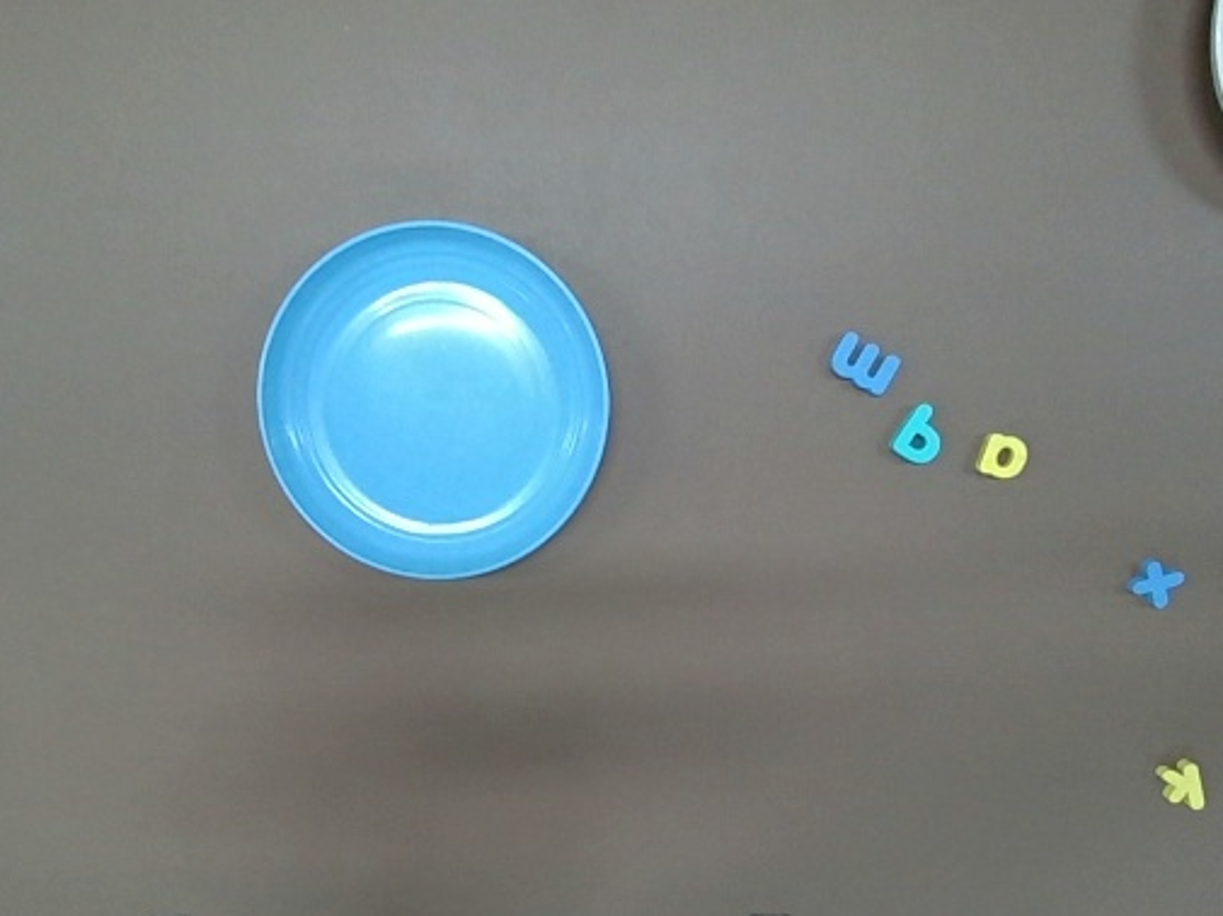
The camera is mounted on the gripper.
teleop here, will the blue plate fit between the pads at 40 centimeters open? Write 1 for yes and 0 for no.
1
